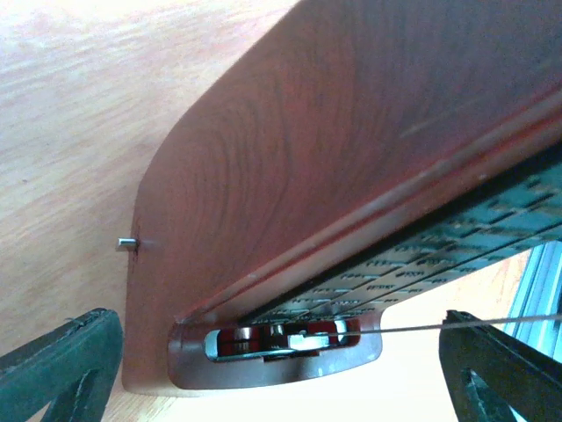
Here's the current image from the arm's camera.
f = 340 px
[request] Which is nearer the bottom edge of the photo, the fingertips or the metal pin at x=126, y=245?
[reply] the fingertips
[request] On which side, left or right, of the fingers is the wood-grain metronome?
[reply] right
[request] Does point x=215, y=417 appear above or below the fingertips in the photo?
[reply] below
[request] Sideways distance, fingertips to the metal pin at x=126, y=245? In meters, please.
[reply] 0.064 left
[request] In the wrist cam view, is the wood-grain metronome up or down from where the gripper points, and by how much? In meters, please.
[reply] 0.057 up
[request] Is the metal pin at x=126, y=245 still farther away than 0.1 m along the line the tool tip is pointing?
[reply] no
